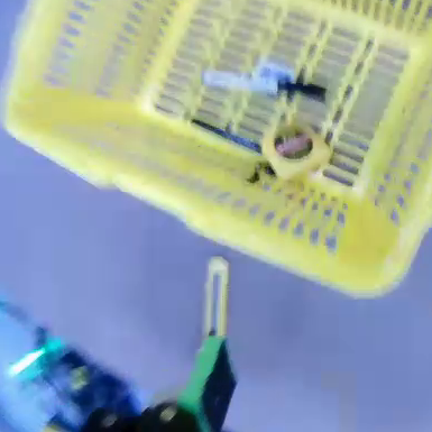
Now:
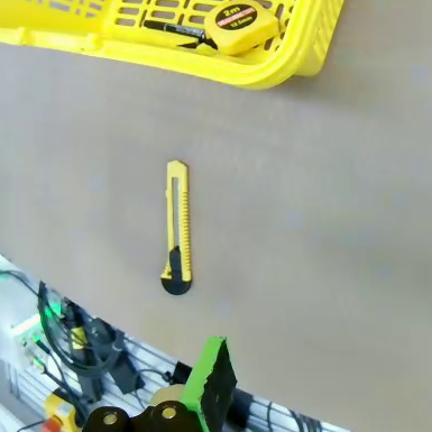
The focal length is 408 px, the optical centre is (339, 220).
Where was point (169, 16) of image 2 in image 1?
[217, 118]
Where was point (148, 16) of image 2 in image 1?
[193, 113]
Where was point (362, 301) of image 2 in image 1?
[375, 384]
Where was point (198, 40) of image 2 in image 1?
[246, 151]
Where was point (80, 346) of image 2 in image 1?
[80, 385]
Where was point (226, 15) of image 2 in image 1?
[283, 140]
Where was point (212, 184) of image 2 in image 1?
[252, 283]
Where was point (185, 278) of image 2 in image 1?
hidden
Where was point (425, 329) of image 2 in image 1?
[422, 405]
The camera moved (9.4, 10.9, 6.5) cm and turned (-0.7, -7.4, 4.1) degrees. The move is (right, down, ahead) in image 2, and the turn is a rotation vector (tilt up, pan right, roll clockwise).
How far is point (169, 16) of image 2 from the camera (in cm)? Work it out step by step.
Same point in image 1: (217, 118)
Lens distortion: too large to triangulate
Estimated depth ~ 37.6 cm
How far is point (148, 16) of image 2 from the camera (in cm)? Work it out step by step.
Same point in image 1: (193, 113)
Lens distortion: too large to triangulate
Estimated depth ~ 37.8 cm
